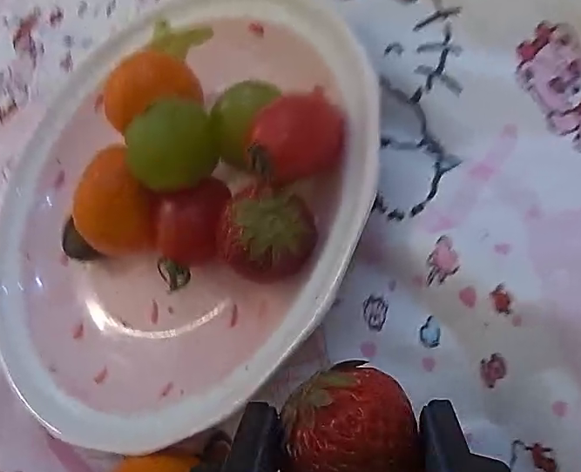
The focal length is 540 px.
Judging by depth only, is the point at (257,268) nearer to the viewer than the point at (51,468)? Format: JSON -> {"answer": true}
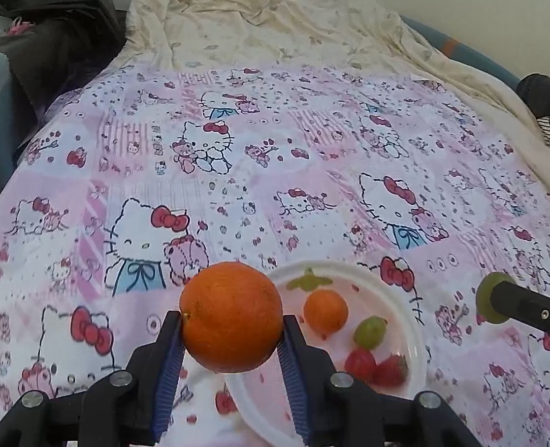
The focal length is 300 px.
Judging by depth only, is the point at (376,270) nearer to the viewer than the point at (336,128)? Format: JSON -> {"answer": true}
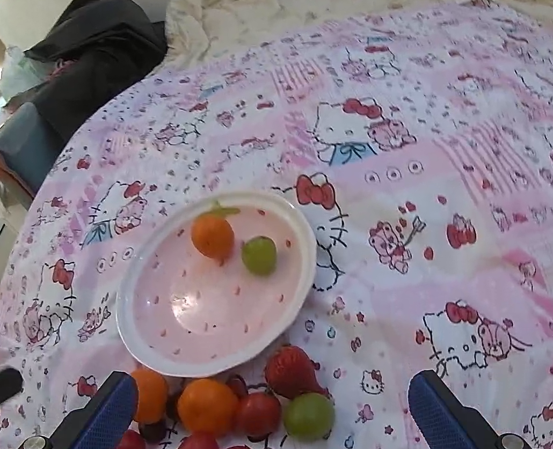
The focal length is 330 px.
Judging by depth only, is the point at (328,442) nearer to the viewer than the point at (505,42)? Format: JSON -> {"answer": true}
